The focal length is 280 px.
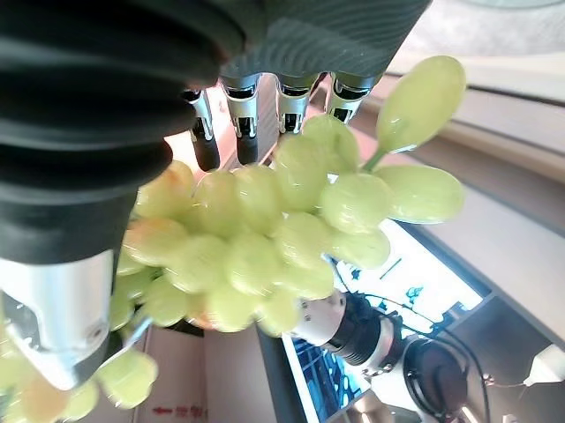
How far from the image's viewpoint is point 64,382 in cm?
8.2

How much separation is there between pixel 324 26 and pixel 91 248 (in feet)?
0.245

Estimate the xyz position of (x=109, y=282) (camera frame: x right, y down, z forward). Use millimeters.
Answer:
(-42, 15, 73)

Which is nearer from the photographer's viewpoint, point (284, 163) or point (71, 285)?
point (71, 285)

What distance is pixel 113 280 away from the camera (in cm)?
7.6

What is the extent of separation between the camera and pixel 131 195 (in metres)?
0.061

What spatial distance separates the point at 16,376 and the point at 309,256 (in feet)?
0.456

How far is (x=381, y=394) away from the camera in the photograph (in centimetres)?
30.5

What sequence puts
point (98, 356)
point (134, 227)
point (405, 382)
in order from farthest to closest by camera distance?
point (405, 382)
point (134, 227)
point (98, 356)

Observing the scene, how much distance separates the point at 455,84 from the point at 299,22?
0.112m

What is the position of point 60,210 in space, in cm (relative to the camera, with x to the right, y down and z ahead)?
(-3.8, -0.3, 5.1)

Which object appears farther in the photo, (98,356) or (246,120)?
(246,120)

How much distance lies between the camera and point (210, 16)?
0.049 metres

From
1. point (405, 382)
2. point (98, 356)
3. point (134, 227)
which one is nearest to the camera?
point (98, 356)

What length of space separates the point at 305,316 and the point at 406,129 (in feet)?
0.684

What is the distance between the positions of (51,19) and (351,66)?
3.00 inches

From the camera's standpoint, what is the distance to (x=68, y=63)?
40 millimetres

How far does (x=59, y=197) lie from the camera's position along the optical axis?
0.048 meters

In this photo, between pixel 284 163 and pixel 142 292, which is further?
pixel 142 292

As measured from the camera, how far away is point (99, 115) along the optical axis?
1.77 inches

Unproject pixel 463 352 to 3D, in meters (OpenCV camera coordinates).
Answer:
(0.217, 0.142, 0.313)

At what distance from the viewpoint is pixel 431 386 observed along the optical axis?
0.840 ft

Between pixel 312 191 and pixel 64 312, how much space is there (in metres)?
0.079
